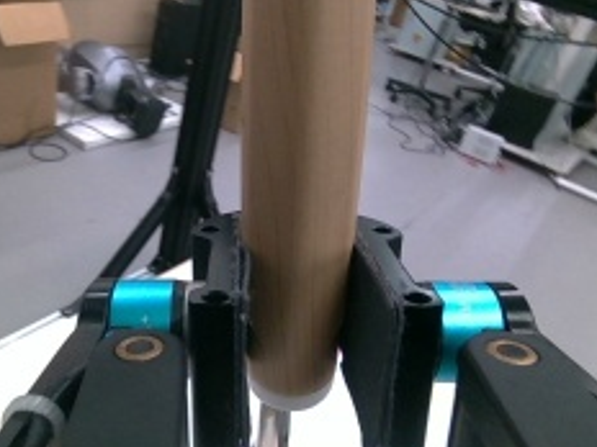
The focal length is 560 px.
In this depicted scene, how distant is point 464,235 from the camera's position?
2367mm

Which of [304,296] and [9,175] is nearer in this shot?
[304,296]

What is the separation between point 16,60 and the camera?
1.88 m

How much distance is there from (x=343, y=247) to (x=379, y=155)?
2849 mm

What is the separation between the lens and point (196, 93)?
1.34 metres

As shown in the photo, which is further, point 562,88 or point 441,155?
point 562,88

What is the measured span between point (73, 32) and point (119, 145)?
2.782ft

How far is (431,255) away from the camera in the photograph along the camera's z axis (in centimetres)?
213.7

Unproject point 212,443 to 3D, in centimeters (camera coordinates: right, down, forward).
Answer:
(-1.3, 3.4, 8.4)

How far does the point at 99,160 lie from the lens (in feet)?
6.92

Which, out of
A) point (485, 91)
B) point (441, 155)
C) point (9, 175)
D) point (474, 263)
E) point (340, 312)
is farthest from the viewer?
point (485, 91)

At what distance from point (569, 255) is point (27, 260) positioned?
6.949 ft

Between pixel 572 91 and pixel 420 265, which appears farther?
pixel 572 91

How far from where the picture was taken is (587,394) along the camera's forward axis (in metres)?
0.07

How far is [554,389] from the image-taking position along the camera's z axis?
0.223ft

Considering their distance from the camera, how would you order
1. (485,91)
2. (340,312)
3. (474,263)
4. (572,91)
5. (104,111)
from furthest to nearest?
(485,91)
(572,91)
(104,111)
(474,263)
(340,312)

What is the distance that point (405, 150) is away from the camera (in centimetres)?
304.3

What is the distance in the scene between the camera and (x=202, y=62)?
131.0 centimetres

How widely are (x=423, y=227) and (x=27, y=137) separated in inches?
63.66

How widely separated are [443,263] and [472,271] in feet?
0.37

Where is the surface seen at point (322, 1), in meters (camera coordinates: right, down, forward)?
(0.003, -0.032, 0.082)

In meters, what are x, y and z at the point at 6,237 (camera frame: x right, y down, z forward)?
(-0.866, 0.042, 1.569)

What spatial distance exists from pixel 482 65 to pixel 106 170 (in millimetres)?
2839
